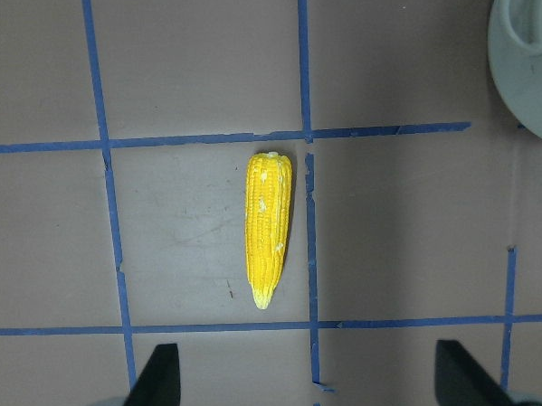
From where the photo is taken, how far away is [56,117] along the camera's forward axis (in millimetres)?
485

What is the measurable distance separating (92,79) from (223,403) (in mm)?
435

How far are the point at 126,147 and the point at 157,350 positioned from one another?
39.0 centimetres

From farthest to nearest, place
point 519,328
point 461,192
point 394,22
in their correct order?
point 519,328 → point 461,192 → point 394,22

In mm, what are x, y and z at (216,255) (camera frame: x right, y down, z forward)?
(-66, 64, 513)

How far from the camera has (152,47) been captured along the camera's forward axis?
0.466 metres

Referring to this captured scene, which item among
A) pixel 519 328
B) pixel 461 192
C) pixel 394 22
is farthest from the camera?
pixel 519 328

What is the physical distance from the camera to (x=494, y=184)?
0.482 meters

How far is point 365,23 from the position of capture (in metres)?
0.453

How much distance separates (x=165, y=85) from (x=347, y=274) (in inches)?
12.12

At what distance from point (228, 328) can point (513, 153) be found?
1.302 feet

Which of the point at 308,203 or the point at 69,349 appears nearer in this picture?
the point at 308,203

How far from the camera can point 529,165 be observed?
47.7 cm

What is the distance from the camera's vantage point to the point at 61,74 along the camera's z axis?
47.5 cm

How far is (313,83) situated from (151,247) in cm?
27.3

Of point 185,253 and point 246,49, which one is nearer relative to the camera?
point 246,49

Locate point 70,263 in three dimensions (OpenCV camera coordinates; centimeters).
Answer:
(-24.9, 7.5, 52.1)

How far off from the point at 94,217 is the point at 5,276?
0.468 ft

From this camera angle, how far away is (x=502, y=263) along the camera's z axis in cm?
50.1

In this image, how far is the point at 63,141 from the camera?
490 millimetres

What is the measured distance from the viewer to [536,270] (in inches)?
19.72

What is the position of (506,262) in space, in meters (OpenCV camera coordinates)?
(0.281, 0.071, 0.500)
